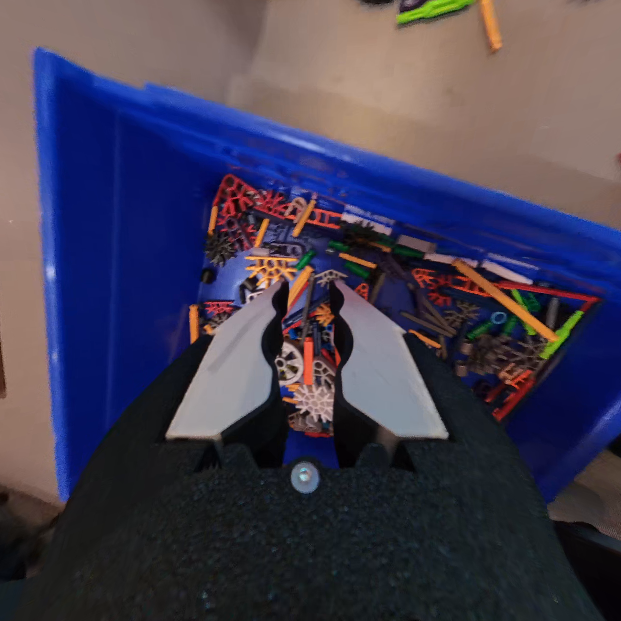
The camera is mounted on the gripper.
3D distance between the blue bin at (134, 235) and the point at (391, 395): 140 millimetres.
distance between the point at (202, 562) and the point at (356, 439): 43 millimetres.
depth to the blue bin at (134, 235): 132 millimetres.
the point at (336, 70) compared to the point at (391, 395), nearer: The point at (391, 395).
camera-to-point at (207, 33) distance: 154 millimetres.
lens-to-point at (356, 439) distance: 71 millimetres.
